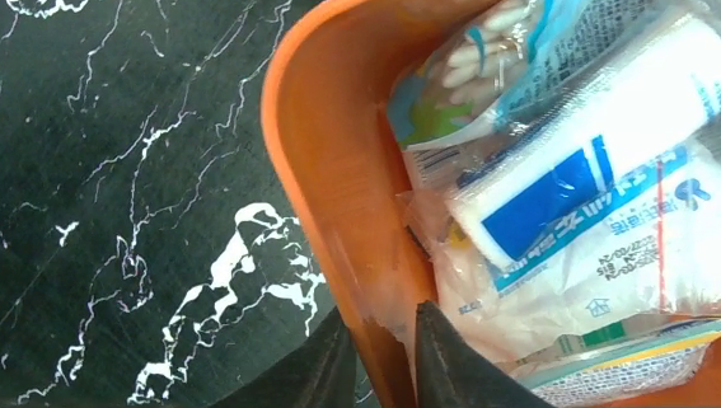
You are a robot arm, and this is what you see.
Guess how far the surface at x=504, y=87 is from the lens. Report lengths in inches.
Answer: 6.0 inches, roughly.
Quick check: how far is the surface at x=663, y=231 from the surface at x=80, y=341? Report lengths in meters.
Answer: Estimated: 0.274 meters.
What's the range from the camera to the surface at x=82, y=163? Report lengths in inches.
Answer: About 10.4 inches from the camera.
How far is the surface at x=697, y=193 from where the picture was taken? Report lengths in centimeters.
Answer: The surface at x=697, y=193 sits about 15.2 centimeters away.
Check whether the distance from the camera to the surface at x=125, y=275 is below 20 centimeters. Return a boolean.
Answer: False
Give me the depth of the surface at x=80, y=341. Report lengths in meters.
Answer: That's 0.287 meters.
